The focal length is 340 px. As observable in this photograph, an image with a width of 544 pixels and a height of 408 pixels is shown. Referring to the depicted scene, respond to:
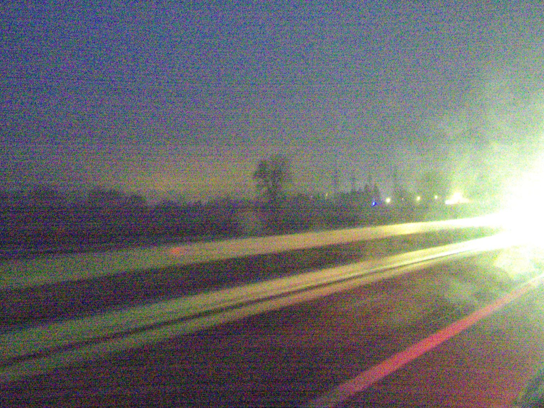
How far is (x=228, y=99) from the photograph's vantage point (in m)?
1.77

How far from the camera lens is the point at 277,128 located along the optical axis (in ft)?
7.70

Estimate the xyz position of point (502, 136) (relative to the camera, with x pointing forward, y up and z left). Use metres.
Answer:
(2.37, 0.47, -1.65)

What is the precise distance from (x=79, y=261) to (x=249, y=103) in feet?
17.7

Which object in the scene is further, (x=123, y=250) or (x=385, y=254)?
(x=385, y=254)

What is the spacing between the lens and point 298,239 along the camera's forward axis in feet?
30.6

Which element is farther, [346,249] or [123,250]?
[346,249]

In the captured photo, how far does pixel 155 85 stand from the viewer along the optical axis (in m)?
1.34

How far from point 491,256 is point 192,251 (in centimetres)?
725

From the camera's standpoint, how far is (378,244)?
10.1 meters

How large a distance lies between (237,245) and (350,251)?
3055mm

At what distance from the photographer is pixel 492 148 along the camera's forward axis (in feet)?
7.71

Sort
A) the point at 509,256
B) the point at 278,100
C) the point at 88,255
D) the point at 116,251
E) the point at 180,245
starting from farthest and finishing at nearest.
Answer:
the point at 509,256 → the point at 180,245 → the point at 116,251 → the point at 88,255 → the point at 278,100

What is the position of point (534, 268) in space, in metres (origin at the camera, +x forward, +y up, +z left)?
(7.26, -1.35, -5.75)

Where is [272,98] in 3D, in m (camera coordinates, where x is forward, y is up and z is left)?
(2.13, 0.64, 0.00)

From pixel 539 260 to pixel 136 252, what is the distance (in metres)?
9.32

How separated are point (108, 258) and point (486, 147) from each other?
622 centimetres

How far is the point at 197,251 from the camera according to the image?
291 inches

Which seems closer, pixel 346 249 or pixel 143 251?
pixel 143 251

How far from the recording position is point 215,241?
325 inches

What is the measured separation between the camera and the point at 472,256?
758 centimetres

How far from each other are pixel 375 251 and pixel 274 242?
2.99 m

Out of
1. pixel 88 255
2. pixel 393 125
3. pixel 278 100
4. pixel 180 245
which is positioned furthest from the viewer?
pixel 180 245
